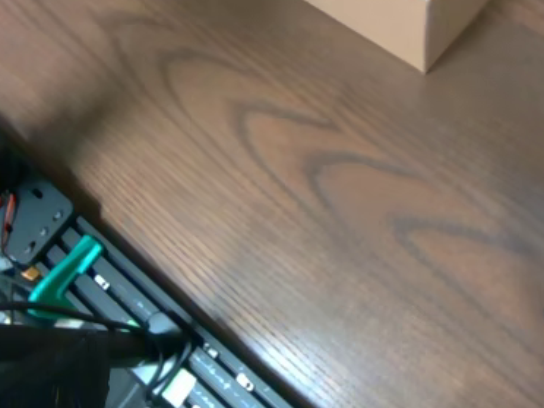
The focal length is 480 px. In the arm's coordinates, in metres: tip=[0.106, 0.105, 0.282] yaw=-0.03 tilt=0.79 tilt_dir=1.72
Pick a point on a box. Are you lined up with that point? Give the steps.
Box: pixel (408, 21)
Spot straight below the gripper: (393, 365)
Gap right in the picture ≈ 0.025 m
Gap up in the picture ≈ 0.270 m
Picture right, in the arm's axes = (cos(yaw), sin(yaw)) = (cos(-0.03), sin(-0.03)) = (1.000, -0.030)
Picture up, in the arm's axes = (-sin(yaw), cos(yaw)) = (0.030, 1.000)
Move = gap right × picture right + gap up × picture up = 0.025 × (1.000, -0.030) + 0.270 × (0.030, 1.000) = (0.033, 0.269) m
New position = tip + move = (0.106, 0.105) + (0.033, 0.269) = (0.139, 0.374) m
Distance to move = √(0.033² + 0.269²) = 0.271 m
Lined up (within 0.02 m)? 0.271 ≥ 0.02, so no
